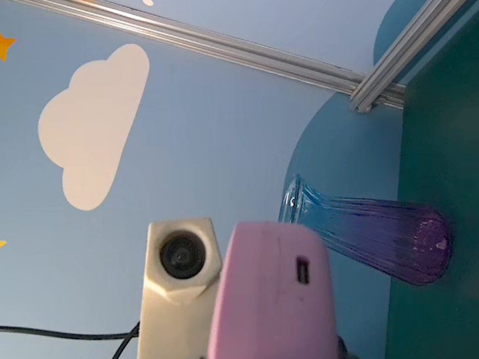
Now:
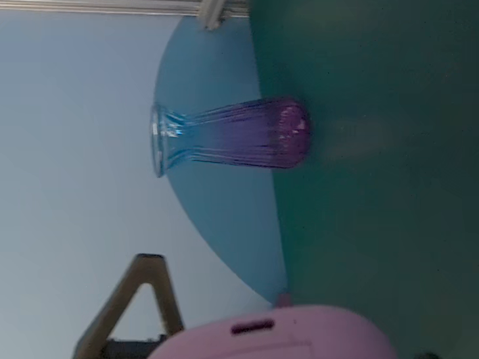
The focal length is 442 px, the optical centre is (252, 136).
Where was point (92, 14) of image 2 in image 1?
[255, 70]
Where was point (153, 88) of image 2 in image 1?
[291, 153]
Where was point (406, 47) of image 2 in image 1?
out of view
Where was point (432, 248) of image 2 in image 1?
out of view
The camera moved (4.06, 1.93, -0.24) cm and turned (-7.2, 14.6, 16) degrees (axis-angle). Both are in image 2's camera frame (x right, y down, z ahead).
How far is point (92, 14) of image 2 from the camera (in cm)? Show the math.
Match in image 1: (255, 70)
Lens distortion: small, but non-square pixels can throw off triangulation
Depth by eye ≈ 84.1 cm
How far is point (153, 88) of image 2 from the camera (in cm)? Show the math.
Match in image 1: (291, 153)
Lens distortion: small
With the camera's turn undone = (291, 153) rotated by (7.2, -14.6, -16) degrees = (174, 102)
Parallax in x = 174 − 153 = 21 px
Pixels from centre = 174 − 252 = -78 px
Depth = (focal length × move right − pixels from centre × move ahead) / parallax = (442 × 4.06 − (-78) × (-0.24)) / 21 = (1794.52 − 18.72) / 21 = 1775.8 / 21 = 84.6 cm
